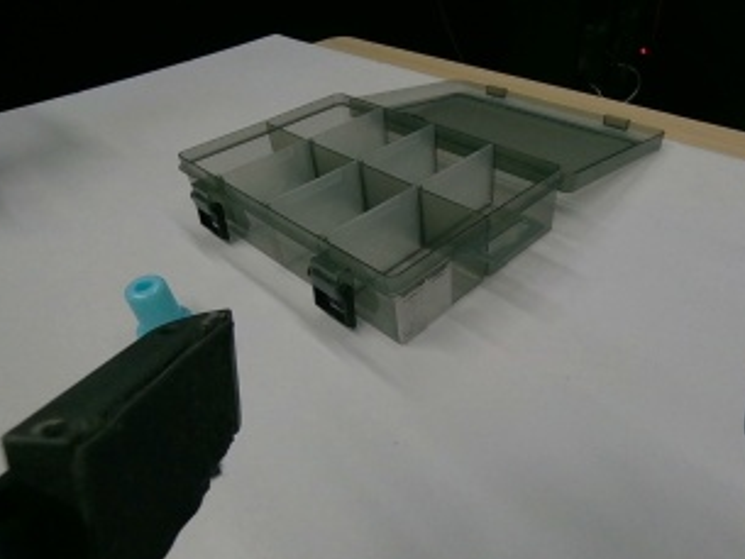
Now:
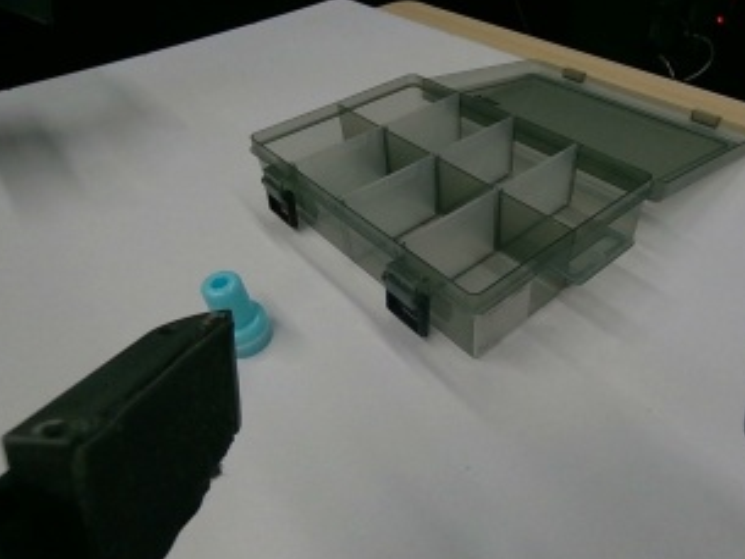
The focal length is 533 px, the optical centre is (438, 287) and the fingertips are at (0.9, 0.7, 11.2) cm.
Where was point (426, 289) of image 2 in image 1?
[349, 279]
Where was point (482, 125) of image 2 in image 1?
[405, 134]
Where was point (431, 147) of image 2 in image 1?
[354, 154]
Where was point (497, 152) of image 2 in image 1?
[420, 158]
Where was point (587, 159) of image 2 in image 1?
[504, 159]
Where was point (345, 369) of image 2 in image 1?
[275, 365]
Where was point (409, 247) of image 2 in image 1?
[331, 241]
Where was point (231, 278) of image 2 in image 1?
[156, 281]
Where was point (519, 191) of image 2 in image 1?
[438, 187]
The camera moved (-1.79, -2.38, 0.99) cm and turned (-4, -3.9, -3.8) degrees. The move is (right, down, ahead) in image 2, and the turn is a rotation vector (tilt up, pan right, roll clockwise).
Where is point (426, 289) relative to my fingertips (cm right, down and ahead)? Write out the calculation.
In image 1: (349, 279)
Lens distortion: small
With the camera's turn undone = (349, 279) rotated by (4, 3.9, 3.8) degrees = (388, 237)
Parallax in y = 237 − 289 = -52 px
Pixels from centre = 237 − 287 = -50 px
Depth = (focal length × move down − pixels from centre × move ahead) ÷ parallax = (533 × (-2.38) − (-50) × 0.99) ÷ (-52) = (-1268.54 − (-49.5)) ÷ (-52) = -1219.04 ÷ (-52) = 23.4 cm
Right of the camera = (x − centre x) × depth ÷ focal length = (426 − 438) × 23.4 ÷ 533 = -0.5 cm
Down from the camera = (y − centre y) × depth ÷ focal length = (289 − 287) × 23.4 ÷ 533 = 0.1 cm
Offset = (right, down, depth) − fingertips = (-0.5, 0.1, 23.4) − (0.9, 0.7, 11.2) = (-1.4, -0.6, 12.2) cm
Between the fingers? no
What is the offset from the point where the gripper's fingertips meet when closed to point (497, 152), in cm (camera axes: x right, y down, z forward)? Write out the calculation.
In image 1: (420, 158)
Lens distortion: small
With the camera's turn undone = (420, 158) rotated by (4, 3.9, 3.8) degrees = (466, 118)
Parallax in y = 118 − 152 = -34 px
Pixels from centre = 118 − 287 = -169 px
Depth = (focal length × move down − pixels from centre × move ahead) ÷ parallax = (533 × (-2.38) − (-169) × 0.99) ÷ (-34) = (-1268.54 − (-167.31)) ÷ (-34) = -1101.23 ÷ (-34) = 32.4 cm
Right of the camera = (x − centre x) × depth ÷ focal length = (497 − 438) × 32.4 ÷ 533 = 3.6 cm
Down from the camera = (y − centre y) × depth ÷ focal length = (152 − 287) × 32.4 ÷ 533 = -8.2 cm
Offset = (right, down, depth) − fingertips = (3.6, -8.2, 32.4) − (0.9, 0.7, 11.2) = (2.7, -8.9, 21.2) cm
Between the fingers? no
